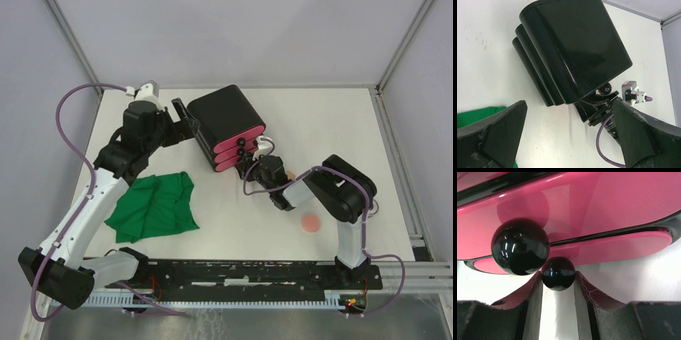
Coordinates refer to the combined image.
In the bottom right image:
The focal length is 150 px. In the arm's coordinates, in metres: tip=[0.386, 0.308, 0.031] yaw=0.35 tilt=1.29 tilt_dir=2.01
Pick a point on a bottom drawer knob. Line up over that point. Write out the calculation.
Bottom drawer knob: pixel (558, 271)
Where the gripper would land: (558, 273)
Gap right in the picture ~ 0.010 m
Gap up in the picture ~ -0.007 m
Picture right, in the arm's axes = (cos(yaw), sin(yaw)) = (cos(0.35), sin(0.35)) = (0.939, 0.343)
Picture up, in the arm's axes = (-sin(yaw), cos(yaw)) = (-0.343, 0.939)
Move = gap right * picture right + gap up * picture up = 0.010 * (0.939, 0.343) + (-0.007) * (-0.343, 0.939) = (0.012, -0.003) m
Target = tip + move = (0.386, 0.308) + (0.012, -0.003) = (0.398, 0.305) m
Length of the move = sqrt(0.012**2 + (-0.003)**2) = 0.012 m
Lined up before moving (within 0.02 m)? 0.012 < 0.02, so yes
